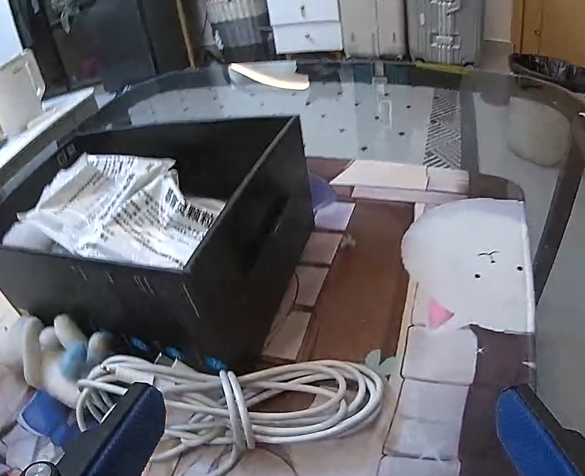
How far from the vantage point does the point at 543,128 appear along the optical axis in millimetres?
339

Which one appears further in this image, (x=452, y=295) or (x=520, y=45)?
(x=520, y=45)

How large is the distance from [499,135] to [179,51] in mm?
2348

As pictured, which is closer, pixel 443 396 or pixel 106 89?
pixel 443 396

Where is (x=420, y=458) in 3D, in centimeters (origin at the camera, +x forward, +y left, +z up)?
(13.5, -4.9, -8.6)

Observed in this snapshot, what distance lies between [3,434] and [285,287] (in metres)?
0.19

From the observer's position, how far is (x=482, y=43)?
61.45 inches

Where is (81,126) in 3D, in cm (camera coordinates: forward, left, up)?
(54.7, 32.6, 17.7)

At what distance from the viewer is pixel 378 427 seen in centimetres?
14.9

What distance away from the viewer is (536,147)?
0.31m

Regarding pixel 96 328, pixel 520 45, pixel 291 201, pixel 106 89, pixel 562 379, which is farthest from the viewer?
pixel 106 89

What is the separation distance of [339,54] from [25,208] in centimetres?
189.7

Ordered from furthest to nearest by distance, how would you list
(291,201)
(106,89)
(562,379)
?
(106,89), (291,201), (562,379)

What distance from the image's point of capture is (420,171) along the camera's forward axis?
0.28 metres

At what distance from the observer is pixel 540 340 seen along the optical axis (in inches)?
6.51

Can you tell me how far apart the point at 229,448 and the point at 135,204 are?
126mm

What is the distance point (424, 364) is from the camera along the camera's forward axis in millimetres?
168

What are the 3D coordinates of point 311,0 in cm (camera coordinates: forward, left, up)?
(168.4, -6.3, 113.0)

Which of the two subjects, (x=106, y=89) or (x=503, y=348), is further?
(x=106, y=89)

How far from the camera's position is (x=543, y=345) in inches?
6.39

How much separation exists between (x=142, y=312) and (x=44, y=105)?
51.69 inches

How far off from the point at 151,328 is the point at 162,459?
58 mm

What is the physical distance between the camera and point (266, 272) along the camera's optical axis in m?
0.19
